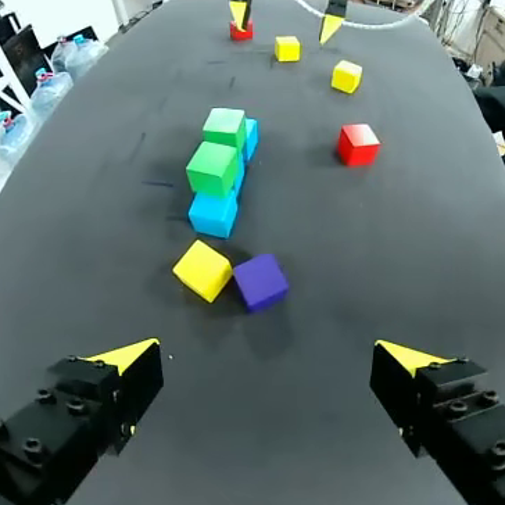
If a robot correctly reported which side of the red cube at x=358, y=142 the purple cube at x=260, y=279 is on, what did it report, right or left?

left

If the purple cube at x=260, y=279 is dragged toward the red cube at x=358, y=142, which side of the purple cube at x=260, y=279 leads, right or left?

right

